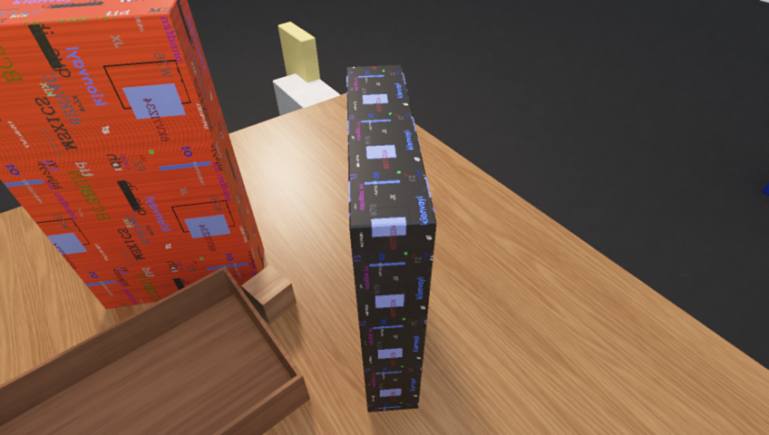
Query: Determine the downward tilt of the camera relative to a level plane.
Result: 44 degrees
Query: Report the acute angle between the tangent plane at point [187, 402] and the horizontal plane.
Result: 0 degrees
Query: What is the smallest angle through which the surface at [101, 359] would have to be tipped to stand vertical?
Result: 0 degrees
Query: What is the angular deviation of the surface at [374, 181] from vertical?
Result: 90 degrees
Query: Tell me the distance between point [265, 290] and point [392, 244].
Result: 210 millimetres
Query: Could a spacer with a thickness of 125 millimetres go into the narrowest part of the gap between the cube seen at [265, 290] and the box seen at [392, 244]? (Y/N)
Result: N
